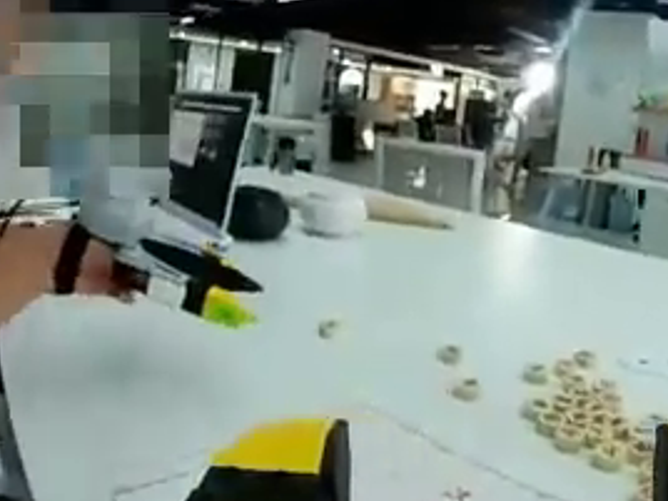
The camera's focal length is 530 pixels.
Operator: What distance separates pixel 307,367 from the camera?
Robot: 53.5cm.
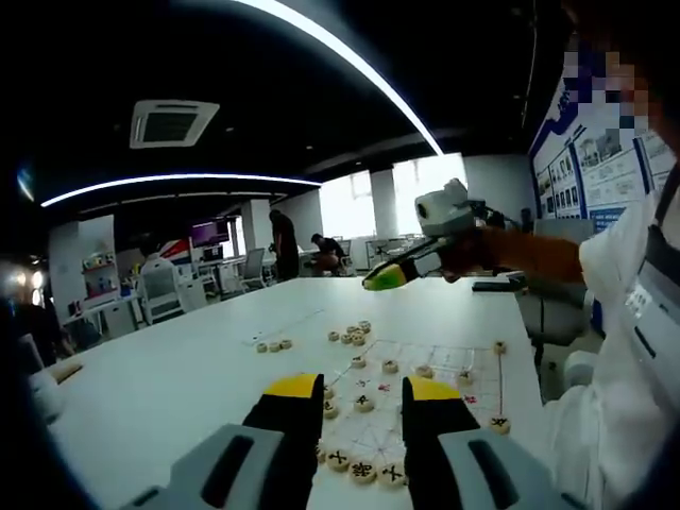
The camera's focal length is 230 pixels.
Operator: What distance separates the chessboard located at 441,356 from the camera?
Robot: 35.4cm.
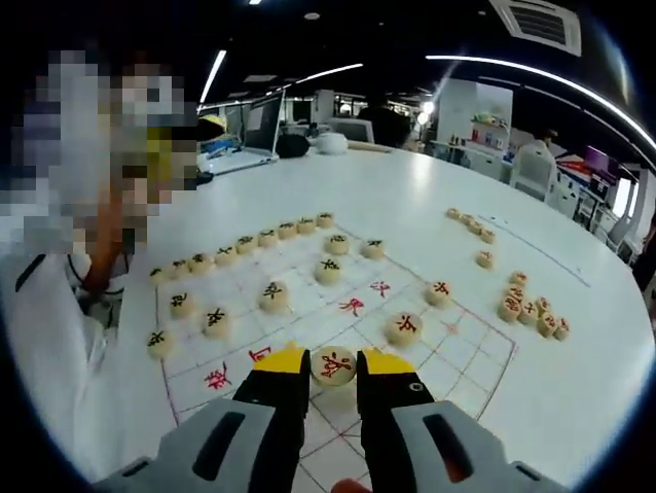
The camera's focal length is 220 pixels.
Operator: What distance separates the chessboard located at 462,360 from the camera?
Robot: 12.7cm.
